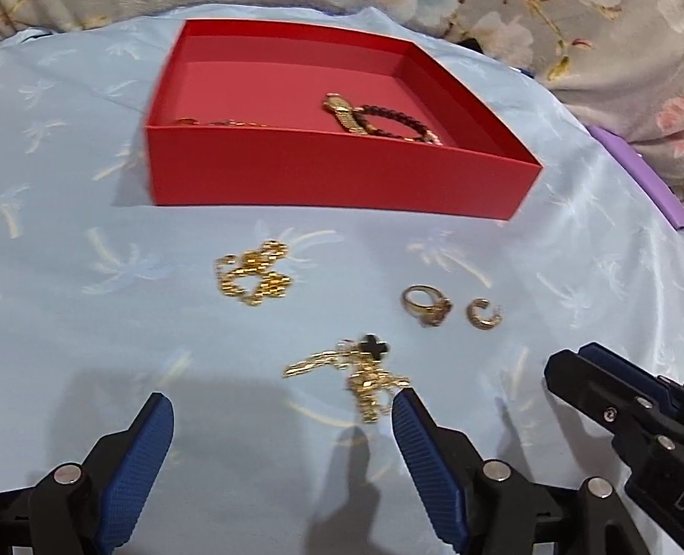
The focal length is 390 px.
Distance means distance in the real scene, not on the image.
How far would I have to move to get from the spot at pixel (385, 430) to the spot at pixel (495, 503) in a straight line?
7.6 cm
How far would I have to move to get from the spot at pixel (342, 203) to the spot at pixel (556, 381) in a straight line?
14.5 cm
How far would I have to move to get from the spot at pixel (96, 337) to the spot at pixel (366, 163) in a straight line?
15.5 cm
Estimate the extra distance from the camera to the spot at pixel (556, 381) compared with the spot at pixel (269, 520).
3.0 cm
Can you tell me whether the spot at pixel (96, 337) or the spot at pixel (366, 163) is closer to the camera?
the spot at pixel (96, 337)
Does the spot at pixel (385, 430) fall at a range of less than 20 cm from the camera? True or false?
true
